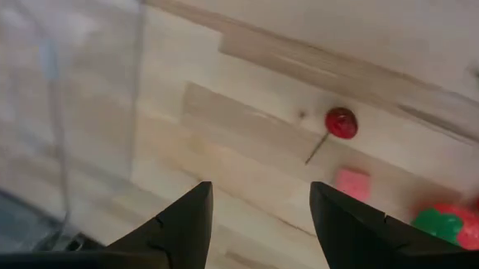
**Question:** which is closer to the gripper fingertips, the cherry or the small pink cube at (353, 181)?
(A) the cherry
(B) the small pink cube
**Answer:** A

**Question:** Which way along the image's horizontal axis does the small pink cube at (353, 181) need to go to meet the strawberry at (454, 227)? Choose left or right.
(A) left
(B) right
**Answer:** B

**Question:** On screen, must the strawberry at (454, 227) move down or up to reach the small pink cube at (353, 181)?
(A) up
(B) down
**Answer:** A

